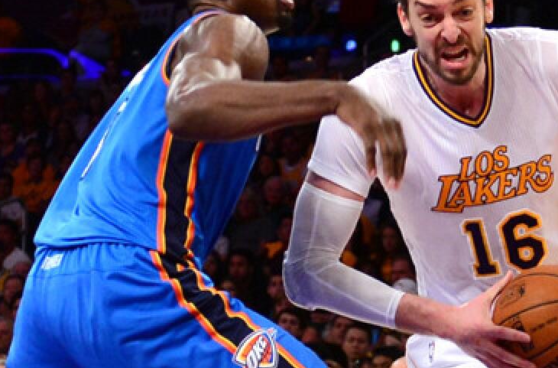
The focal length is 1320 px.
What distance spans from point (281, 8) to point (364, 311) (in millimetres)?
878

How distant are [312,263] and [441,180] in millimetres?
447

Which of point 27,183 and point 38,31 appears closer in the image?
point 27,183

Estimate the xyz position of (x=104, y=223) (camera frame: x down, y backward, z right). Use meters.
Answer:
(0.10, -3.28, -0.43)

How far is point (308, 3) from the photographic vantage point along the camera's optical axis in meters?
13.9

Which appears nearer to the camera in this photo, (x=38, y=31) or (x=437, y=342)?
(x=437, y=342)

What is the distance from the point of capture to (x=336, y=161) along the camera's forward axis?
3.82 metres

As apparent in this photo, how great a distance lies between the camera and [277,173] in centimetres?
1154

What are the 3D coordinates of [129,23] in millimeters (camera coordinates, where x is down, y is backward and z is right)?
(-1855, -15438, -1725)

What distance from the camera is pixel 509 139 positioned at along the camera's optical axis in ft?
12.6

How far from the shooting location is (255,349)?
3161 millimetres

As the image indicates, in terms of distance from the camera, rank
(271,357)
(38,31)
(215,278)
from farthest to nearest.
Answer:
(38,31) > (215,278) > (271,357)

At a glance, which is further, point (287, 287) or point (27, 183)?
point (27, 183)

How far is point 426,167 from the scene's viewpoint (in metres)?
3.85

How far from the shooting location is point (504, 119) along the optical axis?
3.86m

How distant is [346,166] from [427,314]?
1.68ft

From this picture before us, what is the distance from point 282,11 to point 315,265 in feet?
2.40

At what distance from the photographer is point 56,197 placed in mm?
3539

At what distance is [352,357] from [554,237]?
5.19 m

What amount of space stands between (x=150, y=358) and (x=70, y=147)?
10781mm

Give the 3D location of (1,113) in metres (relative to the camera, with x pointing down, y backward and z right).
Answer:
(-0.80, -15.27, -3.16)

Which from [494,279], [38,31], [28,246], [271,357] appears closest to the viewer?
[271,357]

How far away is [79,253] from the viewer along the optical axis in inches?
129
